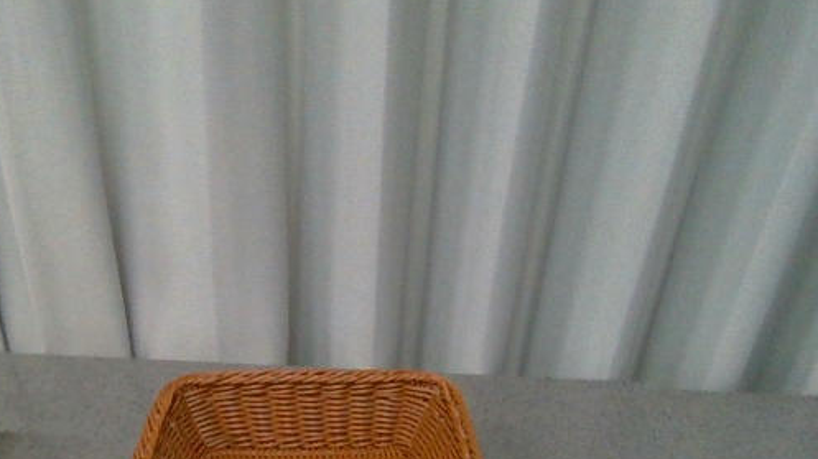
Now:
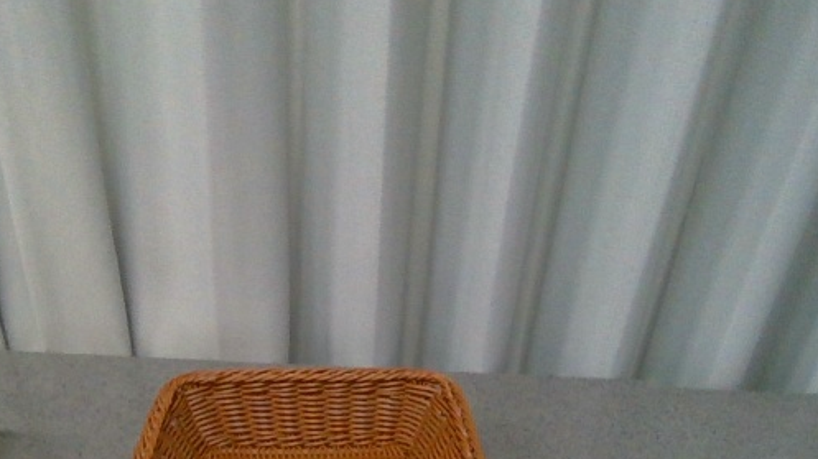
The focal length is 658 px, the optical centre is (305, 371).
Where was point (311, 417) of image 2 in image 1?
[310, 418]
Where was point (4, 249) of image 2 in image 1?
[3, 251]
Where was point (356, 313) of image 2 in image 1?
[355, 315]
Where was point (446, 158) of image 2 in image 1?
[445, 161]
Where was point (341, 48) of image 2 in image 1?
[340, 51]
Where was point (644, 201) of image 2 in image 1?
[641, 203]
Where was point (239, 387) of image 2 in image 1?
[238, 389]
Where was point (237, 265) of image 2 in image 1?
[236, 267]
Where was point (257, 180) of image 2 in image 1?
[256, 182]
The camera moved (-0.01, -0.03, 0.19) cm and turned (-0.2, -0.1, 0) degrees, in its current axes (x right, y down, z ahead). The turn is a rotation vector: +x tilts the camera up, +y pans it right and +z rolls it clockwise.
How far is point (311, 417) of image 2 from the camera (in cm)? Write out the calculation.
Same point in image 1: (310, 418)
Lens distortion: small
Without the rotation = (310, 418) rotated by (0.2, 0.1, 0) degrees = (311, 416)
Parallax in y = 416 - 417 = -1 px, too small to triangulate
Depth ≈ 55.0 cm
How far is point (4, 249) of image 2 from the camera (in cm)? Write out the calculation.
Same point in image 1: (3, 251)
Lens distortion: small
Without the rotation = (3, 251) rotated by (0.2, 0.1, 0) degrees = (4, 249)
Parallax in x = 4 - 4 = 0 px, too small to triangulate
Depth ≈ 66.3 cm
